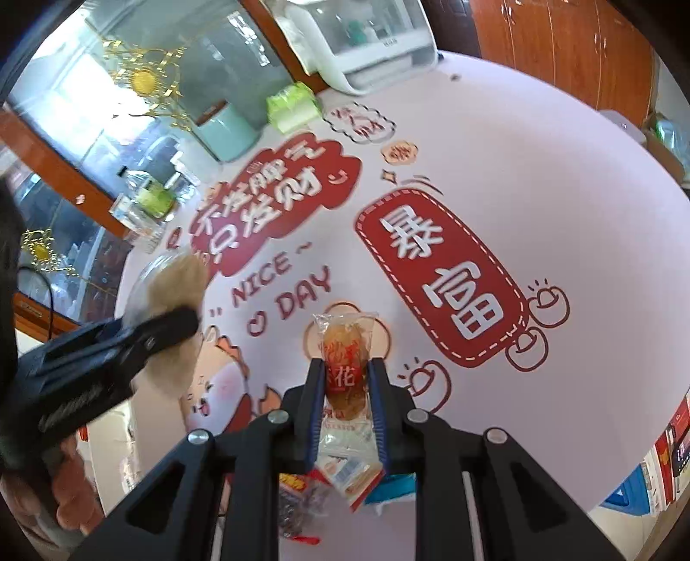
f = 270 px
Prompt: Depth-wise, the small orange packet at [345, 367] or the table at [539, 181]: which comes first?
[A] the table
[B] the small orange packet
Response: B

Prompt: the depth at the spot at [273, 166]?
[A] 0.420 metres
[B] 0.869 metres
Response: A

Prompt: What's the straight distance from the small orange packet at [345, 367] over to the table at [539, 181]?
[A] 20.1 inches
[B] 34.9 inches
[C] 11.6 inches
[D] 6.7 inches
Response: C

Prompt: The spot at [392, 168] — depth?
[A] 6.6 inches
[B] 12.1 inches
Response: B

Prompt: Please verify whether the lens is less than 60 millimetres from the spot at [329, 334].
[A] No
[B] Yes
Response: A

